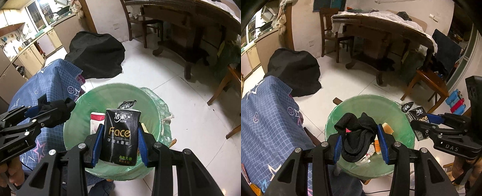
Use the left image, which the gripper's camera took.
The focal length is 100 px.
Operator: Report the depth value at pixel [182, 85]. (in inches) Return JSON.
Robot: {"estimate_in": 31.5}
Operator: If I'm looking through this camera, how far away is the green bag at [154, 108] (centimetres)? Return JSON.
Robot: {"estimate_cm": 21.6}
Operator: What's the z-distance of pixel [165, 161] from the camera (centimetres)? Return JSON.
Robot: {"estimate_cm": 5.4}
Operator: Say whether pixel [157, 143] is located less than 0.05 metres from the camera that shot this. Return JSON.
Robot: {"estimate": false}
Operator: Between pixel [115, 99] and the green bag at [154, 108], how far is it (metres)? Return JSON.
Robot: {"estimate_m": 0.139}
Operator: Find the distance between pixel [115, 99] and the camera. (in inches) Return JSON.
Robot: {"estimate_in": 12.6}
